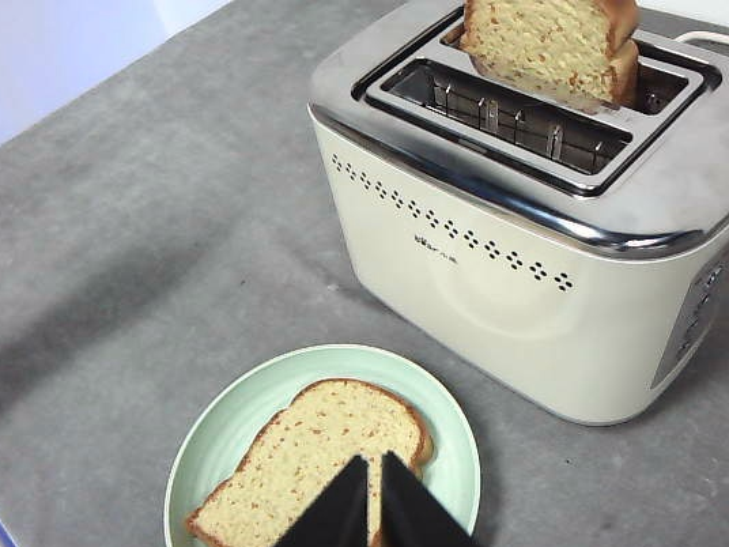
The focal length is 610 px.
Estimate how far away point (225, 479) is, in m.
0.40
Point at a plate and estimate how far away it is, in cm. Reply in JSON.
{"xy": [216, 442], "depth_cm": 42.0}
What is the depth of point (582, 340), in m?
0.32
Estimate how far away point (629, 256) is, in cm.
26.5
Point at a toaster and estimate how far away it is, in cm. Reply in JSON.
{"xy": [558, 238], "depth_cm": 27.8}
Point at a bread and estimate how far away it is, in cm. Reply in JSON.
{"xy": [567, 51], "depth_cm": 33.0}
